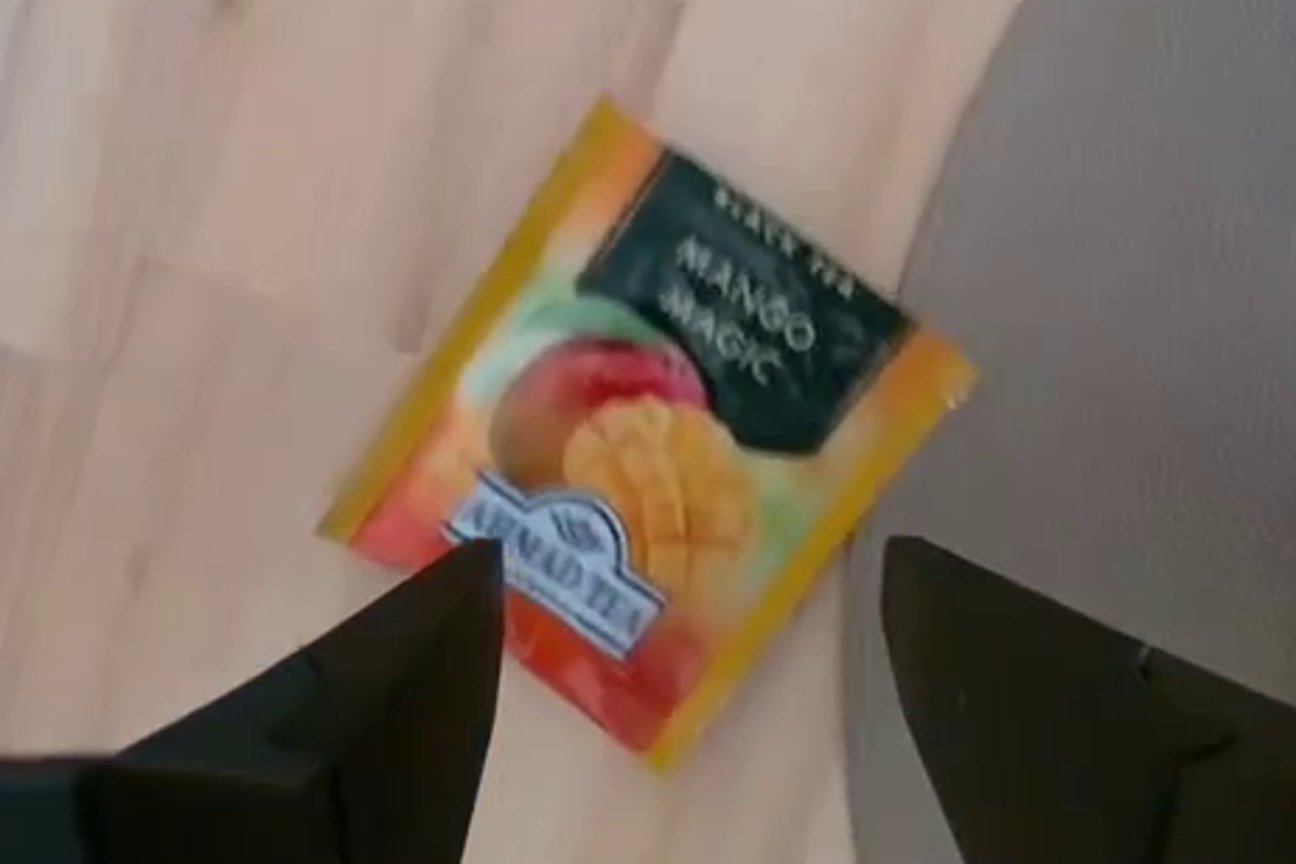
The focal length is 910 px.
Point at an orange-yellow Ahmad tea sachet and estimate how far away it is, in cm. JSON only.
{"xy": [669, 408], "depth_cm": 12.9}
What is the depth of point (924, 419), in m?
0.128
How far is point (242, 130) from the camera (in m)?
0.134
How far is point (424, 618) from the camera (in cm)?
8.1
